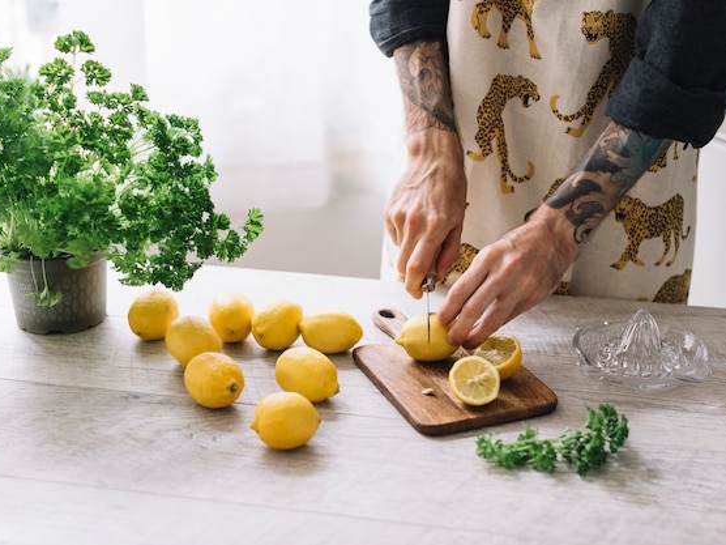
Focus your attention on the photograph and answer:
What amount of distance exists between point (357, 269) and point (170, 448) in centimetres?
172

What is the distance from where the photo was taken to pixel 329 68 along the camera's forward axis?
2.52m

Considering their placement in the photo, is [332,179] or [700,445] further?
[332,179]

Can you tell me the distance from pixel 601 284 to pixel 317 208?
1154 mm

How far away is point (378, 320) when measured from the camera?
1413 mm

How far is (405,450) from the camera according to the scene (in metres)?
1.09

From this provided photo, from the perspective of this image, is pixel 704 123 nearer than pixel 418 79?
Yes

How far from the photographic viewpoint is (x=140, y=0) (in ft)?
7.74

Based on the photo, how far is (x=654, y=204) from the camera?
155 centimetres

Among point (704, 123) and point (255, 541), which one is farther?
point (704, 123)

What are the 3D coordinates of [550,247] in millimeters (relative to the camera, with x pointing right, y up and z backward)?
(260, 34, -1348)

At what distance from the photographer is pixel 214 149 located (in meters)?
2.50

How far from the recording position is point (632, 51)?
1477 millimetres

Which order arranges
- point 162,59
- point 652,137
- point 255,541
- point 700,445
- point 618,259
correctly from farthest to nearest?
point 162,59, point 618,259, point 652,137, point 700,445, point 255,541

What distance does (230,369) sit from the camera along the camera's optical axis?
1172mm

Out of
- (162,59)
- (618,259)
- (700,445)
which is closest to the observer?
(700,445)

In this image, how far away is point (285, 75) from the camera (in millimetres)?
2468

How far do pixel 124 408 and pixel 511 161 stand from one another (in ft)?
2.42

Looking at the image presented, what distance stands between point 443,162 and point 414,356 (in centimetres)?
35

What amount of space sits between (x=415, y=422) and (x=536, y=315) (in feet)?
1.32

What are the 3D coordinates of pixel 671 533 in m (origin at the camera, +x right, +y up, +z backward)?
(0.31, -0.26, -0.96)

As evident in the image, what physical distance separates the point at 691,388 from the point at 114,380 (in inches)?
29.3

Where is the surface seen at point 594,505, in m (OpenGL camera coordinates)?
(0.24, -0.24, -1.00)
